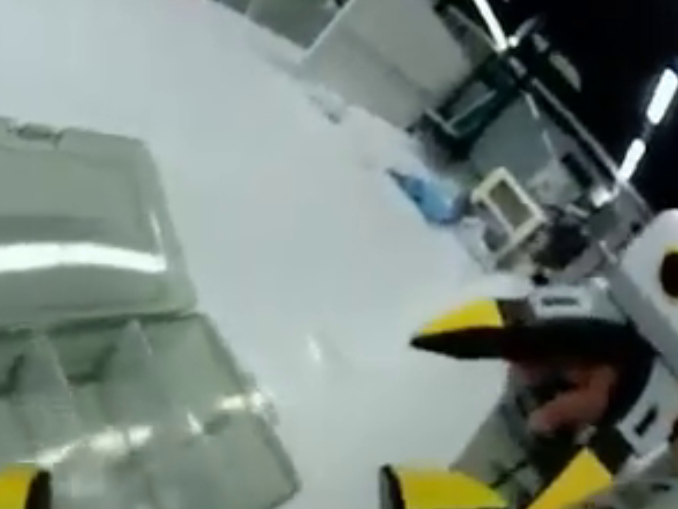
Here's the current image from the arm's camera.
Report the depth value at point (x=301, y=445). about 33.2 cm
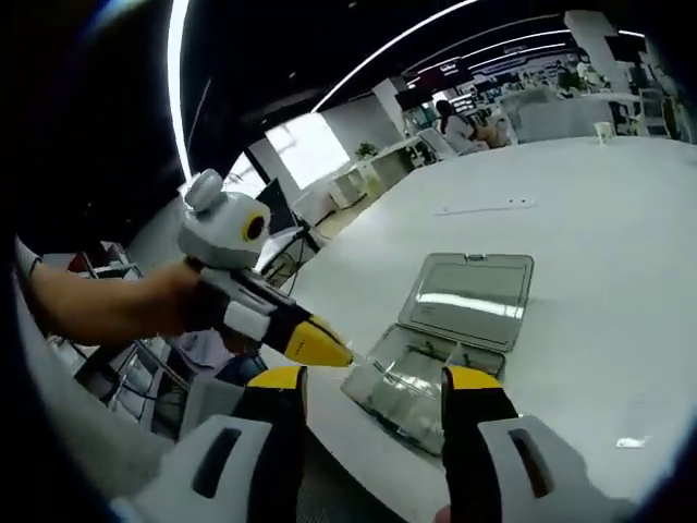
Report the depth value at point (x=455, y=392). about 8.0 cm
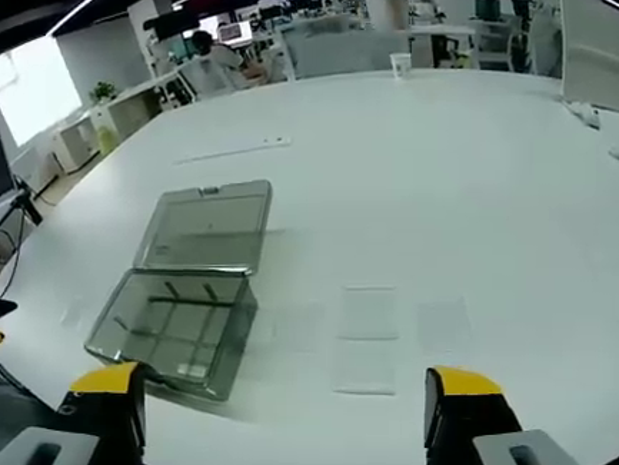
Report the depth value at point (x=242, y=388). about 23.5 cm
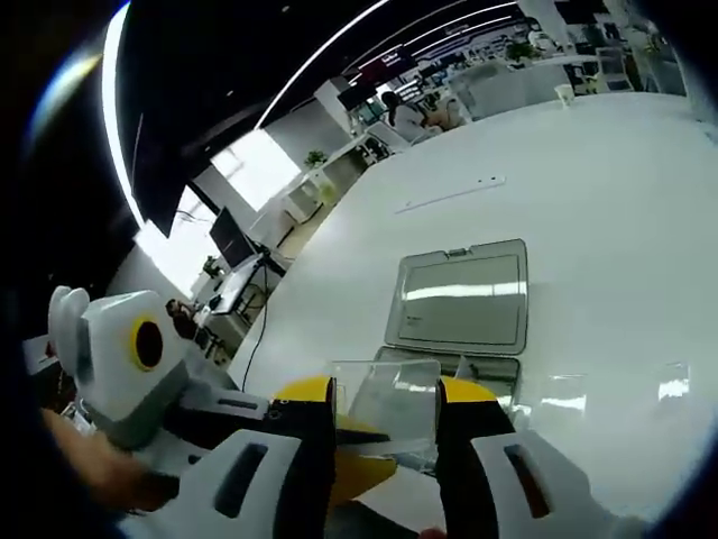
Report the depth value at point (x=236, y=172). about 378.8 cm
